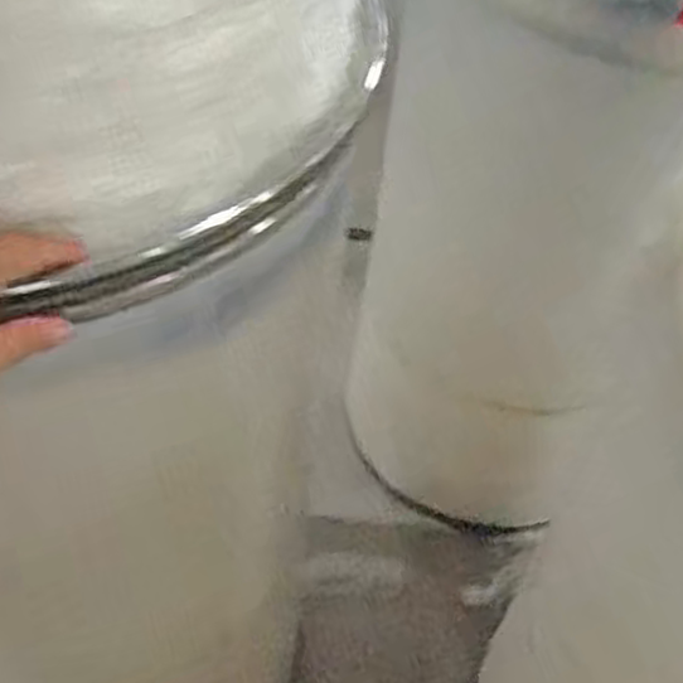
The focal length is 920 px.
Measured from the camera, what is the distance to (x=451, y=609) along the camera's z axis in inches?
59.05

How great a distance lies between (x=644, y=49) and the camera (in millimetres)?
1031

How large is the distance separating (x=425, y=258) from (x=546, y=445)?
0.36 metres

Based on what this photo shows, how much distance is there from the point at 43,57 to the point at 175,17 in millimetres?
65

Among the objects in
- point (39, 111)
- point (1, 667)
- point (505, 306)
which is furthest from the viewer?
point (505, 306)

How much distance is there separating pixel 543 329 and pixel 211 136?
105.7cm

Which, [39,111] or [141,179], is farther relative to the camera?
[141,179]

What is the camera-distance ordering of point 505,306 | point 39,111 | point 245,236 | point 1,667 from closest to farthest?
point 39,111 < point 245,236 < point 1,667 < point 505,306

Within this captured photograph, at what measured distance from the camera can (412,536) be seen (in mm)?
1572

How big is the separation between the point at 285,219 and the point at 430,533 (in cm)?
112.1

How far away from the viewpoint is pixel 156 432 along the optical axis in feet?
4.54

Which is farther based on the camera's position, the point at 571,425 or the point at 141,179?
the point at 571,425

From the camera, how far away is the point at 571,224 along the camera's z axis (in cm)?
133.2

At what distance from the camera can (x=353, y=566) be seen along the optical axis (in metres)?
1.54

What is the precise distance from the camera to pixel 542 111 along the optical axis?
1.23 m

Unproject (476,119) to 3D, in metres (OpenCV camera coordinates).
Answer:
(0.192, -0.316, 1.288)

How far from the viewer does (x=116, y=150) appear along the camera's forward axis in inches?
17.81

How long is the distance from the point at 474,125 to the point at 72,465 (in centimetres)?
76.9

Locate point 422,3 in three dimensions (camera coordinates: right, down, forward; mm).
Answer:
(104, -434, 1155)

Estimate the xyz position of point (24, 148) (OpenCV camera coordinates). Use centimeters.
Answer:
(-15.2, -9.3, 42.9)

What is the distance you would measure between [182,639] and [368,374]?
519mm

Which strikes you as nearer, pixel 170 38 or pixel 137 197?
pixel 170 38

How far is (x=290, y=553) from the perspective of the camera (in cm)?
153.8
